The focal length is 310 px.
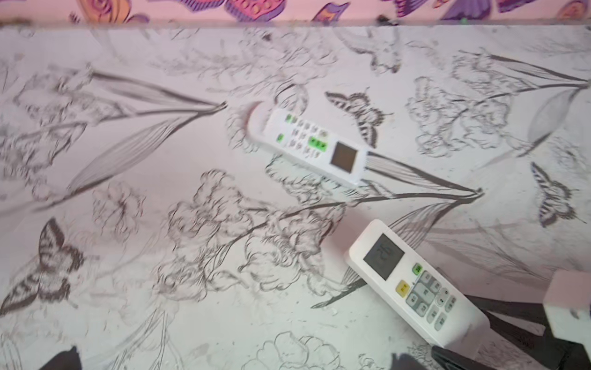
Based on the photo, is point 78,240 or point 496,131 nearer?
point 78,240

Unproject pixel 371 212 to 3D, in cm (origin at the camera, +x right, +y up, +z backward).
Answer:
(8.3, -3.0, -39.6)

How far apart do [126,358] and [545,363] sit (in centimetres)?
36.1

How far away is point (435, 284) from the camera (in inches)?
12.68

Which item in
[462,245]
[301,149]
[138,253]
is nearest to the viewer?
[138,253]

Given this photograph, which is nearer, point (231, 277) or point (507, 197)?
point (231, 277)

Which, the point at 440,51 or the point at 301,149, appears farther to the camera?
the point at 440,51

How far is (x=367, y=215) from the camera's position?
39.3cm

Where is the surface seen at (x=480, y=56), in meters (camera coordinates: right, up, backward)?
(0.285, 0.191, -0.581)

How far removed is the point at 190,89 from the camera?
1.295ft

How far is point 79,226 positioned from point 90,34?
10.11 inches

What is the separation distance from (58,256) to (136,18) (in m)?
0.341

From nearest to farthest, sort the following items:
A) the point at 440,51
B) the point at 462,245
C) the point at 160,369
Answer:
the point at 160,369 < the point at 462,245 < the point at 440,51

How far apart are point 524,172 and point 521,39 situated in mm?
263

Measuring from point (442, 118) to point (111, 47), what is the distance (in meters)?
0.465

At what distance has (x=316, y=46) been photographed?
491 millimetres

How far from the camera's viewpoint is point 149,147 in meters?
0.343

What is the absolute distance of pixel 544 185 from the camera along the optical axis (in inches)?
19.40

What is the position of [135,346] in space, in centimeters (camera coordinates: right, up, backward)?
(-14.5, -13.7, -26.1)

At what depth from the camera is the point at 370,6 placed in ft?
1.823

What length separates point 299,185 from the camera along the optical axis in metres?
0.382

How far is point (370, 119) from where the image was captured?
45.8cm

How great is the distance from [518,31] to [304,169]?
0.495 m
